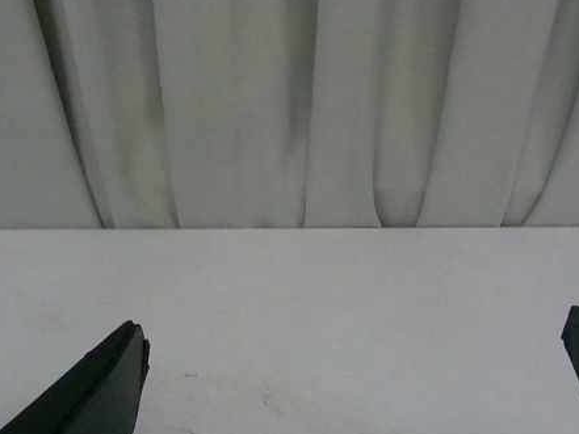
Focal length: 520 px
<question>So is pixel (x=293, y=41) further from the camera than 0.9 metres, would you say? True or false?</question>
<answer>false</answer>
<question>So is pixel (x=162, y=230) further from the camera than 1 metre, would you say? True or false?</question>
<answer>false</answer>
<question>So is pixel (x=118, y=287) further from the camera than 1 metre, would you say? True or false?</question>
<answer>false</answer>
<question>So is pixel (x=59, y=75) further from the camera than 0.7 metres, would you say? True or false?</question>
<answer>false</answer>
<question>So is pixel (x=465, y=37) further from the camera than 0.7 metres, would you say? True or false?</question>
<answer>false</answer>
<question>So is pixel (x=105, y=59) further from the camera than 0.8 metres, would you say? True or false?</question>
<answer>false</answer>
